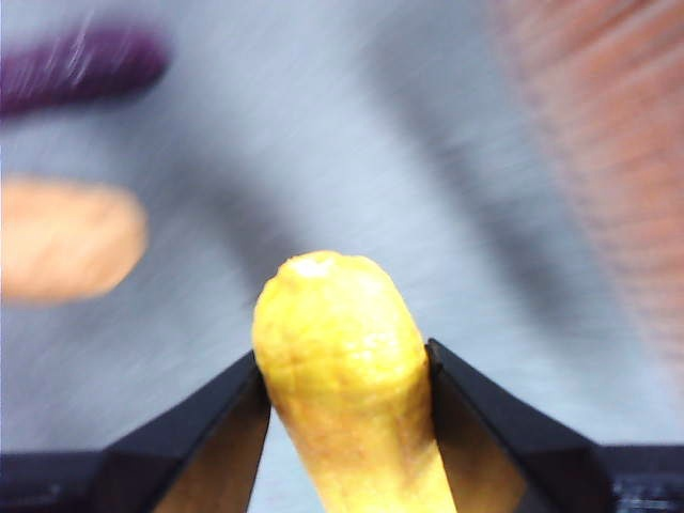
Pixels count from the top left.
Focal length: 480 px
- Give me the depth of the yellow corn cob at pixel 343,375.
A. 10.0 cm
B. 14.1 cm
- A.
- Which of these is closer to the viewer: the point at 134,226 or the point at 483,159?
A. the point at 134,226
B. the point at 483,159
- A.
- hey which is further back, the tuber at pixel 63,236 or the point at 500,336
A. the point at 500,336
B. the tuber at pixel 63,236
- A.
- I want to know how far the point at 172,425 is from the camera.
A. 8.0 cm
B. 13.6 cm
- A.
- Say the depth of the point at 425,426.
A. 5.4 cm
B. 8.5 cm
- B.
- Tell me how far into the scene the point at 294,210 sits, measured from the camera.
A. 65.7 cm
B. 22.6 cm
C. 32.3 cm
D. 46.0 cm
- C.
- How far away does the point at 319,189 sit from the point where this was shot?
A. 21.6 cm
B. 33.1 cm
C. 14.1 cm
- B.
